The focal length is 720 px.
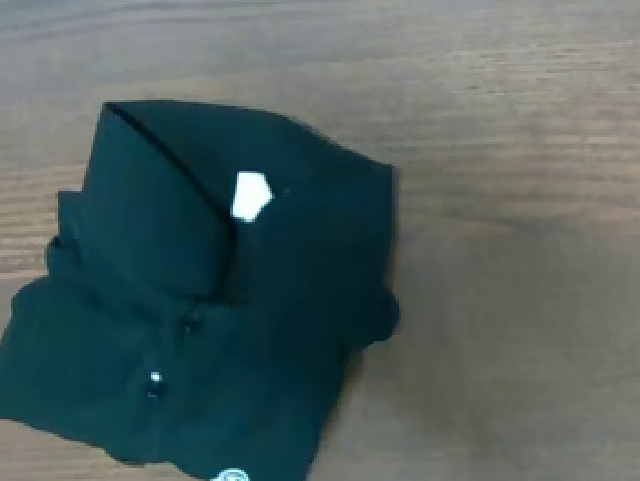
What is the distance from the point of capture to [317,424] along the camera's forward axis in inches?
14.78

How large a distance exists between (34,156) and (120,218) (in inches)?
6.41

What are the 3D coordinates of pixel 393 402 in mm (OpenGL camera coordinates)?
(42, -91, -400)

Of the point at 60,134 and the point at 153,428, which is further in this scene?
the point at 60,134

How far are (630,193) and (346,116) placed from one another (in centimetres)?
19.3

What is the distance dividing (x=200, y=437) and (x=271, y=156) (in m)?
0.168

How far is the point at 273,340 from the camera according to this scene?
38.2cm

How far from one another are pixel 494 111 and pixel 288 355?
21.5 centimetres

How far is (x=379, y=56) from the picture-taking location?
50.8cm

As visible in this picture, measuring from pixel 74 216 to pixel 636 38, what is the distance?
1.224ft

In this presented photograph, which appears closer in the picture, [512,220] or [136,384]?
[136,384]

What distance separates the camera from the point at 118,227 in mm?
404

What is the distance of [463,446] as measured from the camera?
380 millimetres

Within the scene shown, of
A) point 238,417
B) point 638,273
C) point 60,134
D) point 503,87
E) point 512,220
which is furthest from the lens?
point 60,134

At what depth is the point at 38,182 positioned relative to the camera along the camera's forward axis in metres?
0.522

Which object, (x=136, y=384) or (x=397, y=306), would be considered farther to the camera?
(x=397, y=306)

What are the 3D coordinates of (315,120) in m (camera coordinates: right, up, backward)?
(-0.001, 0.080, -0.496)

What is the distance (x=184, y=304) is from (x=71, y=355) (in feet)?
0.199

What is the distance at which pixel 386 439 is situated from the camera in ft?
1.285

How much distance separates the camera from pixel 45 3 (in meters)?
0.599

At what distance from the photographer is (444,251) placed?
433 millimetres

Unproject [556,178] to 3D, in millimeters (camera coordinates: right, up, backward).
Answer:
(149, 39, -437)

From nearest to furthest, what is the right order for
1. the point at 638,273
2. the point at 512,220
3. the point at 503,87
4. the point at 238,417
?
the point at 238,417 < the point at 638,273 < the point at 512,220 < the point at 503,87
